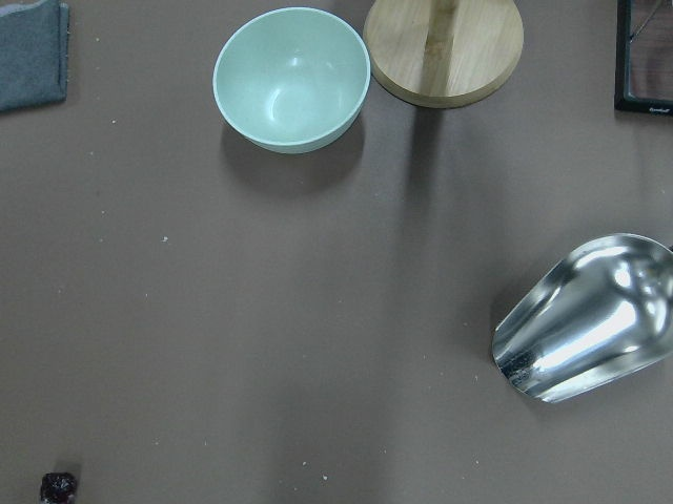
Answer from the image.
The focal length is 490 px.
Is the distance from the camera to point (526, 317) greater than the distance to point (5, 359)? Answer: No.
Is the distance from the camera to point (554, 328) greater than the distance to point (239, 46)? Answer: No.
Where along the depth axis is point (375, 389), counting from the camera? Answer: Point (375, 389) sits 39.2 cm from the camera.
